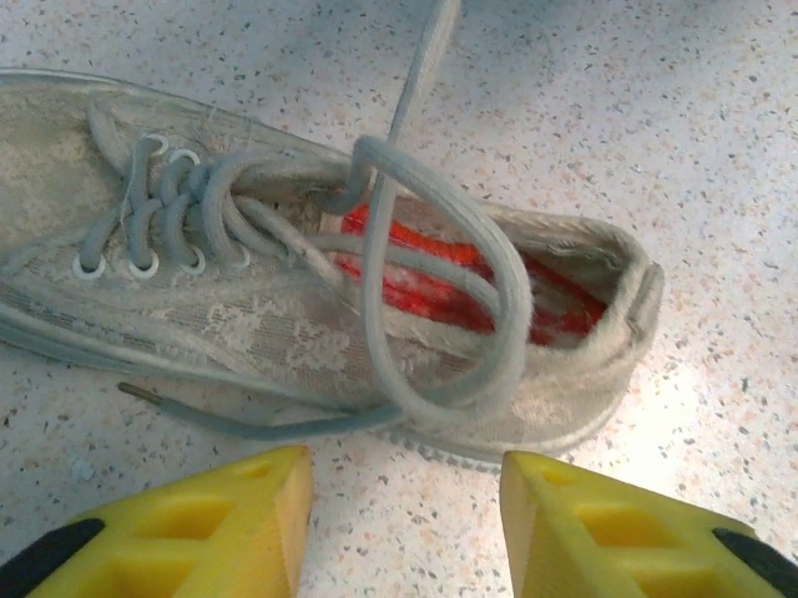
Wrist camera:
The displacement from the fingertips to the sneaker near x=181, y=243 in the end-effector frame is 6.0 cm left, 2.7 cm up and 5.3 cm forward.
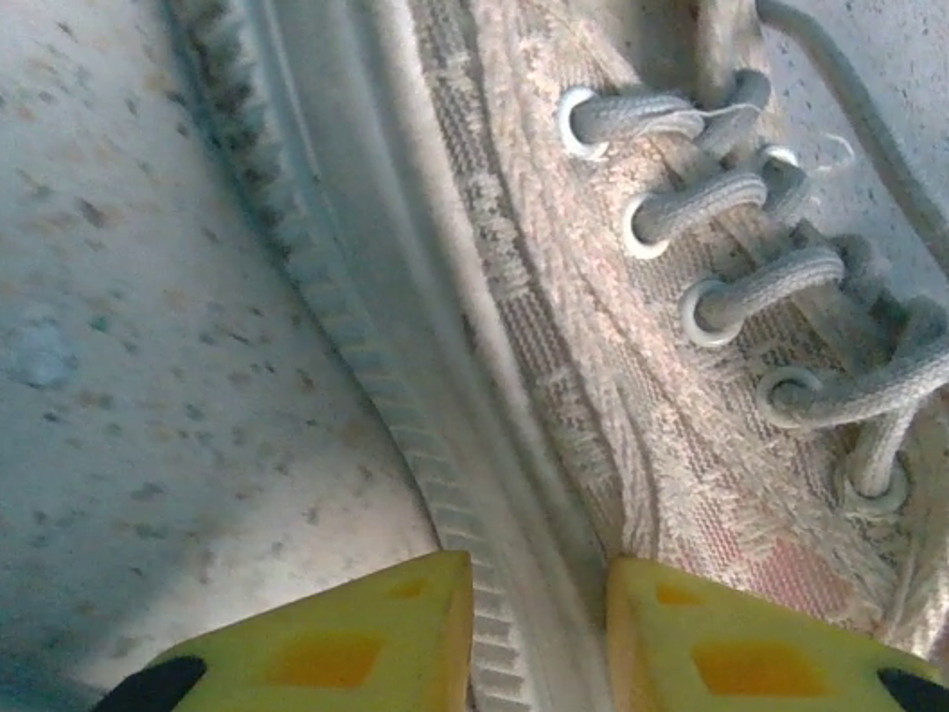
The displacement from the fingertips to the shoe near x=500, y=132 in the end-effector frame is 0.5 cm left, 5.7 cm up and 1.4 cm forward.
